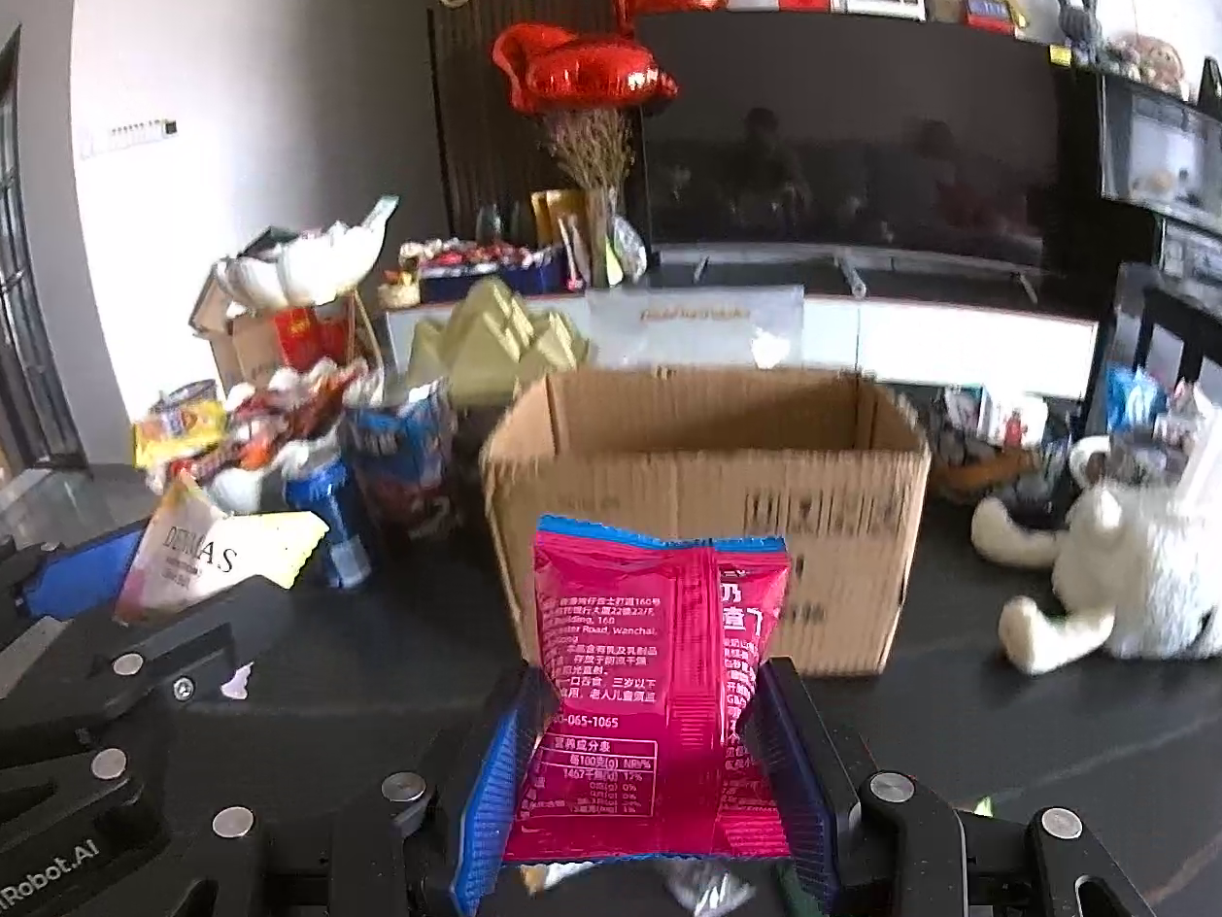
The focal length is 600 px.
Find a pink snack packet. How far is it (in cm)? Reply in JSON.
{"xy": [628, 769], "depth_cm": 9.7}
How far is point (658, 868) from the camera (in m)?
0.259
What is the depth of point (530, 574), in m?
0.330
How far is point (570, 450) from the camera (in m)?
0.447
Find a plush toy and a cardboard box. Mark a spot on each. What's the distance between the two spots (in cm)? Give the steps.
Plush toy: pixel (1152, 577), depth ≈ 29.1 cm
Cardboard box: pixel (812, 458), depth ≈ 27.6 cm
Difference across the image ≈ 26.7 cm
Depth difference = 29.1 - 27.6 = 1.5 cm
Distance = sqrt(difference across the image^2 + depth difference^2) = sqrt(26.7^2 + 1.5^2) = 26.7 cm
